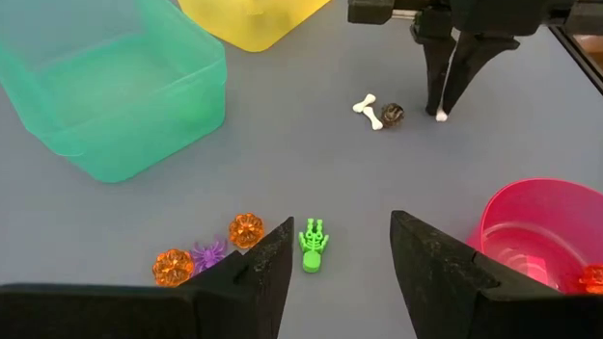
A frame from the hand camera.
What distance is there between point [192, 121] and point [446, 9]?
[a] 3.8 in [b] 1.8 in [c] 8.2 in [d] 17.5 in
c

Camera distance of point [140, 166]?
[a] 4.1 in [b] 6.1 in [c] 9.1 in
c

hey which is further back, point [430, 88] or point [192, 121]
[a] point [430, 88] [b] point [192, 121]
a

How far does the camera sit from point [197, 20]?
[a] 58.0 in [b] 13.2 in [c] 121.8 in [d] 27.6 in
b

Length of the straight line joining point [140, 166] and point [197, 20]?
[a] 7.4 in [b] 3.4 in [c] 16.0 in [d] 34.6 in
a

